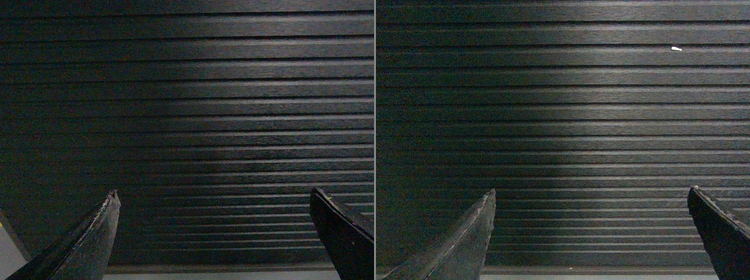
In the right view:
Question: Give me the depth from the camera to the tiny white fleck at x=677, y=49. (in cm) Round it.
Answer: Approx. 25 cm.

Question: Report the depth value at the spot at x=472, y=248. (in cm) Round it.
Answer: Approx. 8 cm.

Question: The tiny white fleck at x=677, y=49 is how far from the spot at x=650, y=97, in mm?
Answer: Approx. 58 mm.

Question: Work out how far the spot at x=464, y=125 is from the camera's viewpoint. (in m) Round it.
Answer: Approx. 0.30 m.

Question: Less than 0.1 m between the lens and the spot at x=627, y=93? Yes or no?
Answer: No.

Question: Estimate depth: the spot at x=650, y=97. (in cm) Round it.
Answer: Approx. 28 cm.

